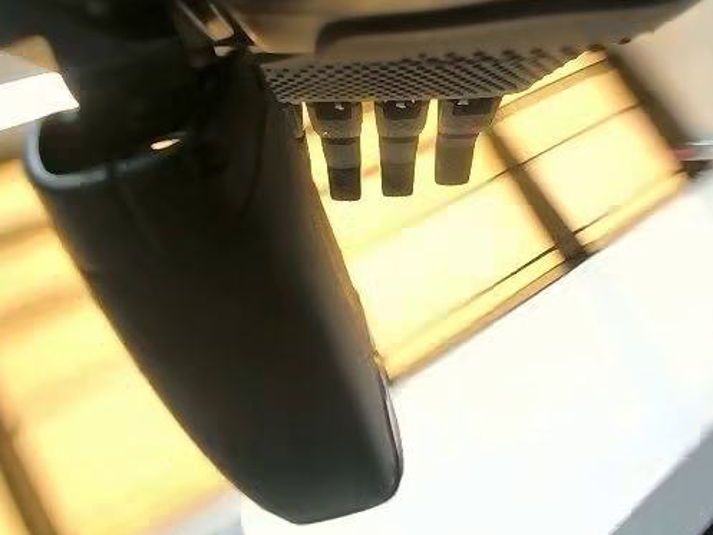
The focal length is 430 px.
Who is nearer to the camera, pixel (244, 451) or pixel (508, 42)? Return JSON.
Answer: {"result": "pixel (508, 42)"}
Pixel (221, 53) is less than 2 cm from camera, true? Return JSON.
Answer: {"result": false}
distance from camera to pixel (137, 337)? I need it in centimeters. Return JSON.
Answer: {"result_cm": 6.3}
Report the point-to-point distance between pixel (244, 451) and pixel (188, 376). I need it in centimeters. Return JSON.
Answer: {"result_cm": 2.3}
